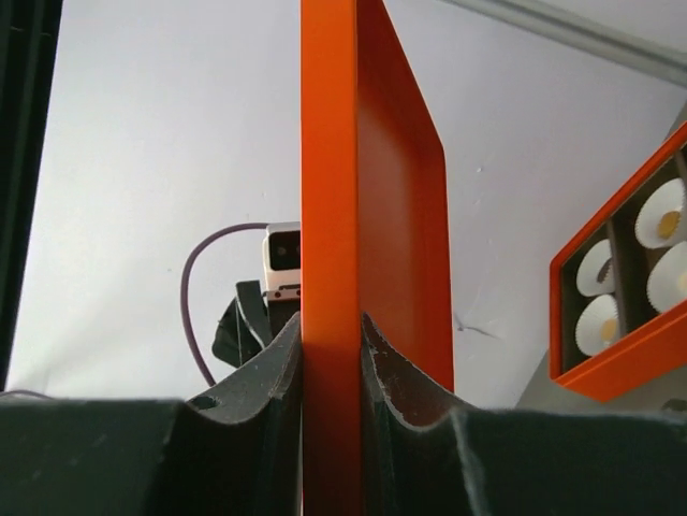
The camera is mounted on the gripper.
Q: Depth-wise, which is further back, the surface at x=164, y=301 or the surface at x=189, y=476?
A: The surface at x=164, y=301
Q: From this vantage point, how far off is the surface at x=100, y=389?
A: 0.881 metres
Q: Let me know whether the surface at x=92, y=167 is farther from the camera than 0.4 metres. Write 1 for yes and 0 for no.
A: 1
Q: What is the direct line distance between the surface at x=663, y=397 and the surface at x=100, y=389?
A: 0.962 metres
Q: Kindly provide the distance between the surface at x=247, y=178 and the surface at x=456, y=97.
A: 0.360 metres
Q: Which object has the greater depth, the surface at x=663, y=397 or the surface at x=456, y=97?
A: The surface at x=456, y=97
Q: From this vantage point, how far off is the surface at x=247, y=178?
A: 0.713 metres
